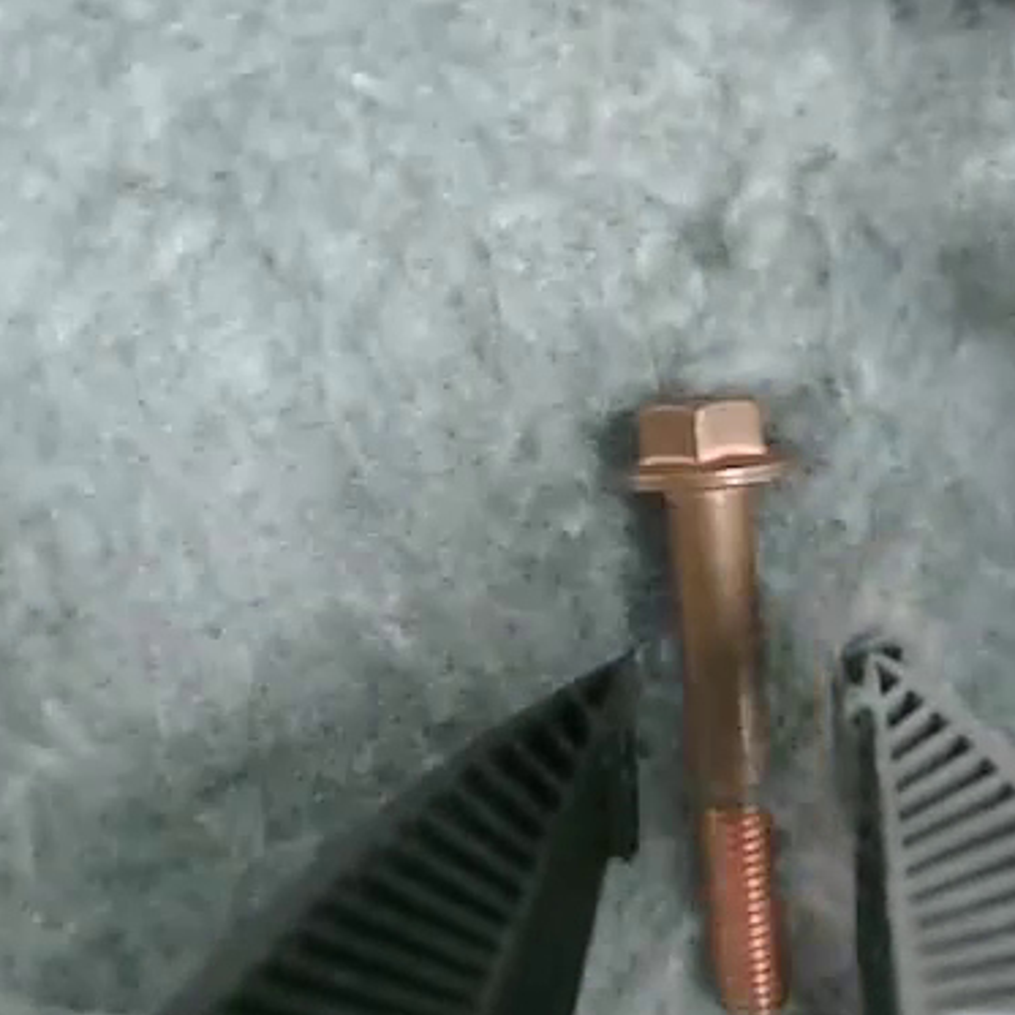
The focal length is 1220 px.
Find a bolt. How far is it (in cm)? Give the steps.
Pixel: (706, 572)
Edges: (708, 398), (711, 967)
Span in the image = sqrt((711 - 708)^2 + (967 - 398)^2) = 569 px
Actual span: about 6.8 cm
Distance from the camera = focal length * actual span / span in the image = 1220 * 6.8 / 569 = 14.6 cm
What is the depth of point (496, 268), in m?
0.146
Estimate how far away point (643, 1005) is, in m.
0.150
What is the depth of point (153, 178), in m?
0.150
